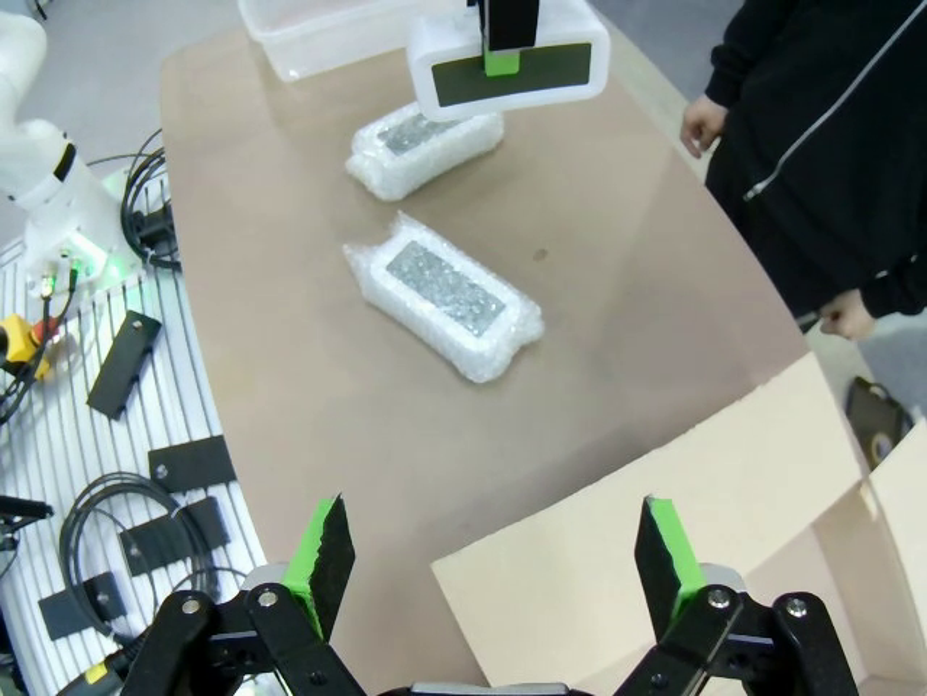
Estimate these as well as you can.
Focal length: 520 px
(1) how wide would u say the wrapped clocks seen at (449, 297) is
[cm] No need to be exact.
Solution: 8
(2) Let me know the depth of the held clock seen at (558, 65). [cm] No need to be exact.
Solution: 31
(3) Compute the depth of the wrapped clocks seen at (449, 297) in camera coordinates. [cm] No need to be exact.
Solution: 45
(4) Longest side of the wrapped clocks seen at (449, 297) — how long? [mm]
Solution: 157
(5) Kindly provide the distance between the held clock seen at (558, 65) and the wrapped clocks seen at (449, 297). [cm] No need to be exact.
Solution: 22
